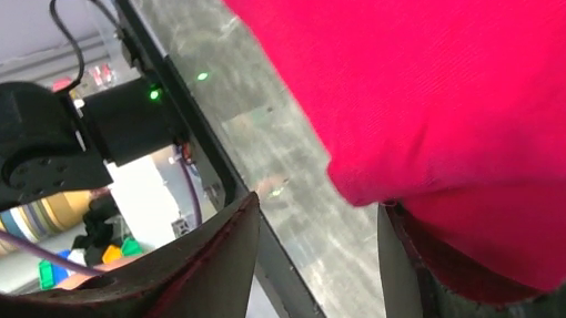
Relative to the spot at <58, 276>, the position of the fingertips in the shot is higher.
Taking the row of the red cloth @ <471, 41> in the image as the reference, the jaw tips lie below it.
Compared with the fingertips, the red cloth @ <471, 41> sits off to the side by 0.032 meters to the right.
